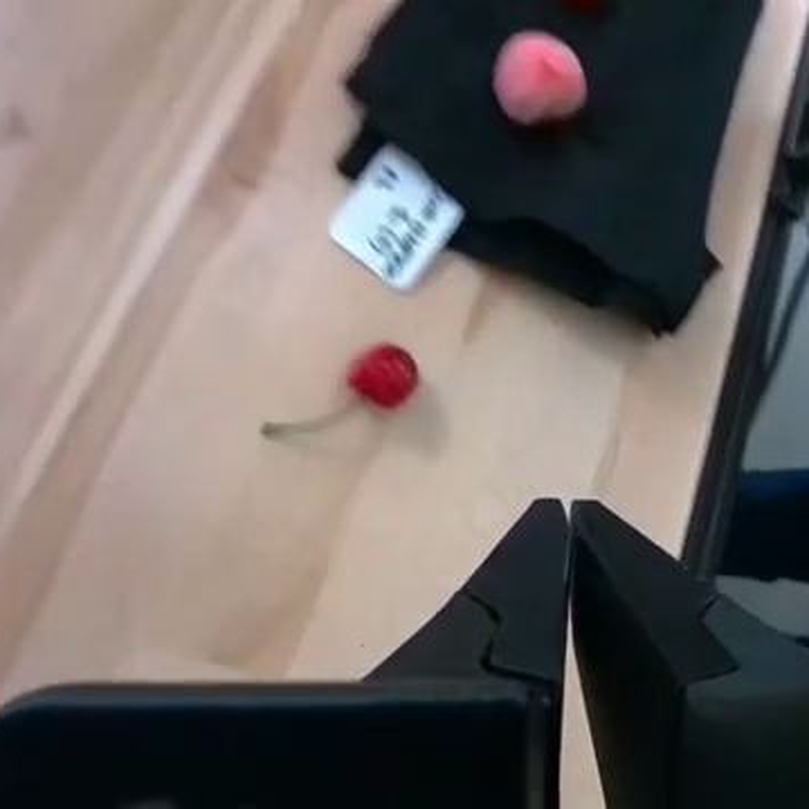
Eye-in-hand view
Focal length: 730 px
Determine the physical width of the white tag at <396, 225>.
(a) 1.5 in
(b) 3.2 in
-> a
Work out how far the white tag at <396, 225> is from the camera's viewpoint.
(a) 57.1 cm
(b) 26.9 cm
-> b
